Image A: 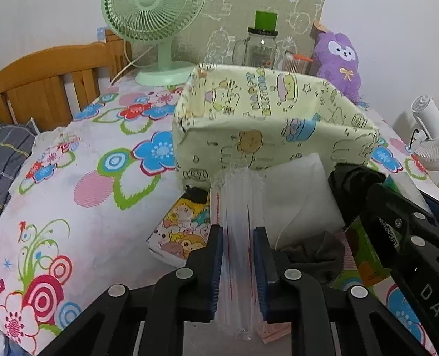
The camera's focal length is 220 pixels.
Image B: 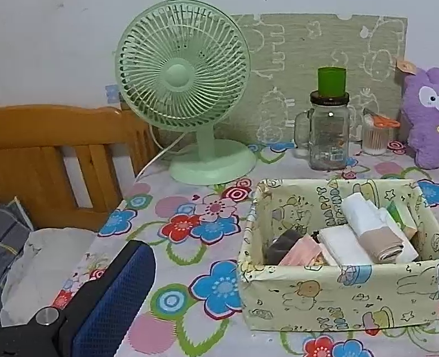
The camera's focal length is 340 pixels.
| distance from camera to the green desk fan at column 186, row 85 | 49.7 cm. |
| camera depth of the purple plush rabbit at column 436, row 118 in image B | 55.1 cm. |
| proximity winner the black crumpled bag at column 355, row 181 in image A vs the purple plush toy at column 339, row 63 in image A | The black crumpled bag. |
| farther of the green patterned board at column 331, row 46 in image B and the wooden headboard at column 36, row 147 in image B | The wooden headboard. |
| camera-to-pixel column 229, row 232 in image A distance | 11.7 cm. |
